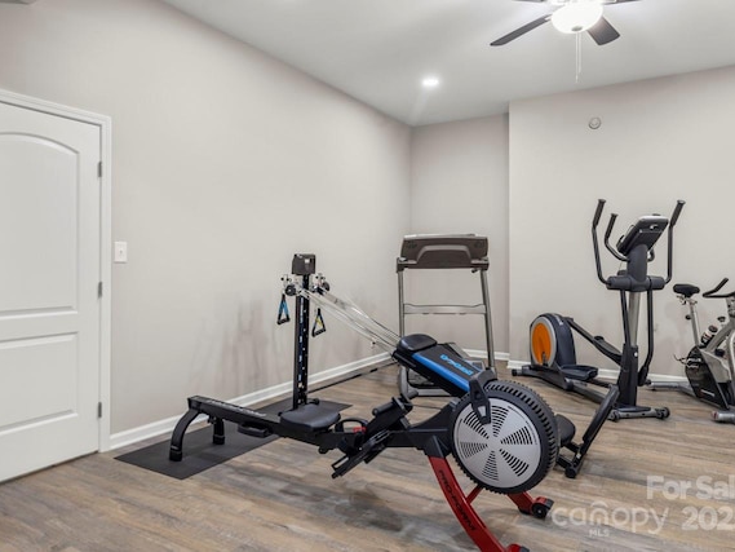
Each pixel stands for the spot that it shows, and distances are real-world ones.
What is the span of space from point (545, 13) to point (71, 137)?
316 cm

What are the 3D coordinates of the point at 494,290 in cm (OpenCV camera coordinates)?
(152, 17, 606)

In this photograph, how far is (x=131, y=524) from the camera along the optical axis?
2223 millimetres

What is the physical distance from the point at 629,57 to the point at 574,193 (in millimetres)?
1375

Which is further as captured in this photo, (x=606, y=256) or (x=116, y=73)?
(x=606, y=256)

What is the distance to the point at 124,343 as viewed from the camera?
3.19 meters

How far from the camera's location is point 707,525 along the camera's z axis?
222 cm

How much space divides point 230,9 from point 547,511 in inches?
143

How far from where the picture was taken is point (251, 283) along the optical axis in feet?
13.6

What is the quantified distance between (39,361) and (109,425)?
60cm

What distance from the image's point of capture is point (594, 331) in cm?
518

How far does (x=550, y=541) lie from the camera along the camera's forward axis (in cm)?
208

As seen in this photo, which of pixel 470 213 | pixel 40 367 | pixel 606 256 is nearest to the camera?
pixel 40 367

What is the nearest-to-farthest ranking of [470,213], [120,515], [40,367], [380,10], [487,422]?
[487,422] < [120,515] < [40,367] < [380,10] < [470,213]

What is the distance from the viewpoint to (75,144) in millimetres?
2896

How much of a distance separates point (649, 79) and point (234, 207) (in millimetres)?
4136

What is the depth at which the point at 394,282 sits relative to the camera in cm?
632

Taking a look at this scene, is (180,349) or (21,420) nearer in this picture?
(21,420)

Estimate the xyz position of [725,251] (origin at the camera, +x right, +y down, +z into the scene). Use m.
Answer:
(3.28, -0.23, 4.63)

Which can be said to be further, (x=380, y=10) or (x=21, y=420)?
(x=380, y=10)

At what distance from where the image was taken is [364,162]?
18.5 feet

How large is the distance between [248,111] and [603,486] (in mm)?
3587

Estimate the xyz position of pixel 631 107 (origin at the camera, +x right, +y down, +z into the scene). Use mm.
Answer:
(2611, -1664, 4995)
